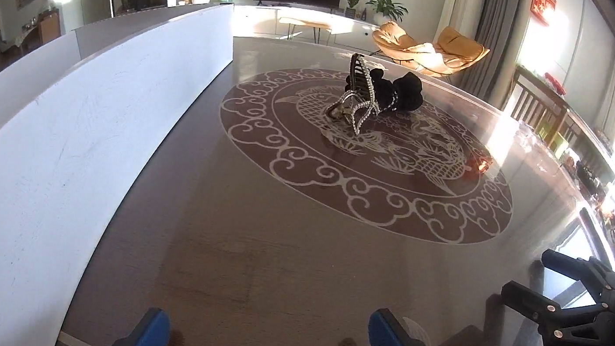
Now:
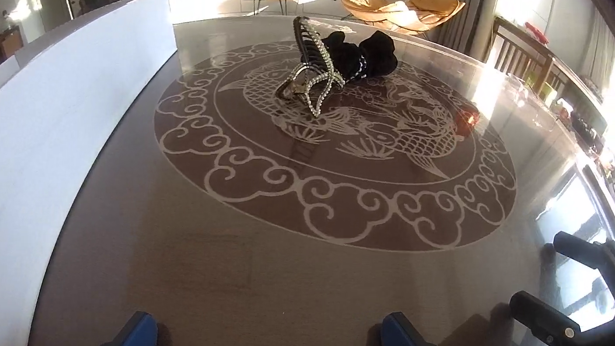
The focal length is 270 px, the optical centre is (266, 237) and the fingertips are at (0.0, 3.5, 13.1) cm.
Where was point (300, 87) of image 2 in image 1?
[346, 109]
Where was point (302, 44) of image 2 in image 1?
[353, 75]
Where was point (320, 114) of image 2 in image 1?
[359, 134]
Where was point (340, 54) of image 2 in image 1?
[377, 88]
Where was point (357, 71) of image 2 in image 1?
[389, 104]
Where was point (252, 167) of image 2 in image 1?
[307, 163]
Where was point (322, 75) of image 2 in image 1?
[364, 103]
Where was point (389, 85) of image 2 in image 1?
[413, 119]
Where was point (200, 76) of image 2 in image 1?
[258, 87]
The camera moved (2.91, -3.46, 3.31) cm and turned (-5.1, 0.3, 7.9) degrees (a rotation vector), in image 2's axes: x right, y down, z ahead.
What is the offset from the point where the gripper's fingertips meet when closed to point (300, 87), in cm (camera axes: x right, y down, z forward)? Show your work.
In image 1: (346, 109)
Lens distortion: too large to triangulate
Depth: about 17.0 cm
Right of the camera: about 2.4 cm
Down from the camera: about -10.7 cm
Offset = (right, down, depth) - fingertips = (2.4, -10.7, 17.0) - (0.0, 3.5, 13.1) = (2.4, -14.2, 3.9) cm
Between the fingers? no
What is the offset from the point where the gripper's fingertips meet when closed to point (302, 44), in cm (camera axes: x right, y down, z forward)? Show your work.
In image 1: (353, 75)
Lens distortion: too large to triangulate
Depth: about 15.2 cm
Right of the camera: about 2.5 cm
Down from the camera: about -13.5 cm
Offset = (right, down, depth) - fingertips = (2.5, -13.5, 15.2) - (0.0, 3.5, 13.1) = (2.5, -17.0, 2.1) cm
Between the fingers? no
